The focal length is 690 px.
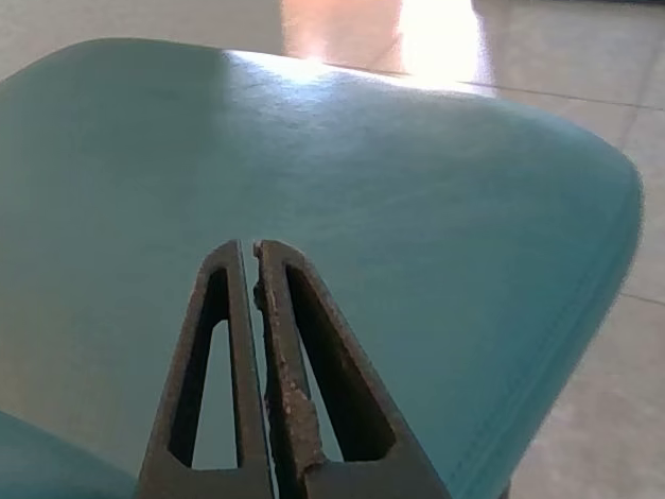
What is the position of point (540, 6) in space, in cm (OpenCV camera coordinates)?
(53.6, -64.2, 197.7)

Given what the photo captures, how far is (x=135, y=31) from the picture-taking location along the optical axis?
2.553 ft

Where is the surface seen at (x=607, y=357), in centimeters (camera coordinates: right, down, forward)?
(38.3, 15.5, 105.5)

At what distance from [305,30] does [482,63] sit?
49.4cm

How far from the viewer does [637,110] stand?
1569 millimetres

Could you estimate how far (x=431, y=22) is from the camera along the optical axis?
6.349 ft

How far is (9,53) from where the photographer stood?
0.627 meters

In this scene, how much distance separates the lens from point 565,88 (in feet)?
5.418

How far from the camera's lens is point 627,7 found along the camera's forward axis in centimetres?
194.7

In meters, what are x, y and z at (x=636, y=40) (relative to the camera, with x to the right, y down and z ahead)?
(0.704, -0.491, 1.801)

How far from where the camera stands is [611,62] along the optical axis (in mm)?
1735

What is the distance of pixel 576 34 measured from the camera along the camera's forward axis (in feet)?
6.060

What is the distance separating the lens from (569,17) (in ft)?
6.307
